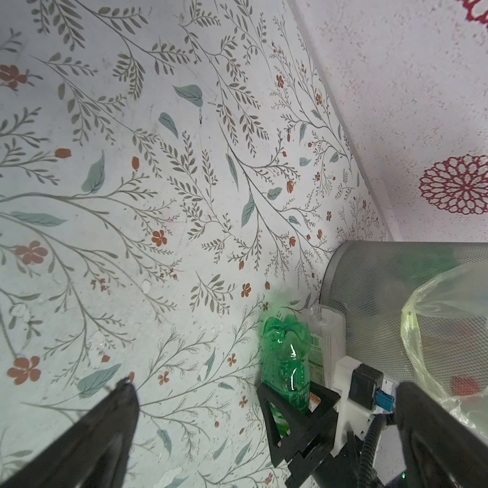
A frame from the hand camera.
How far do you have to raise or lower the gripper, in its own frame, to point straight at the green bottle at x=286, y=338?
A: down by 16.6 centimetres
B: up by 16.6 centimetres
A
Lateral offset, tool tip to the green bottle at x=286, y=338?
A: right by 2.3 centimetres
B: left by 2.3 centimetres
A
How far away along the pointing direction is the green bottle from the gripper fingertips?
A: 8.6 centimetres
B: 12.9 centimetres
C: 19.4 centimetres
C
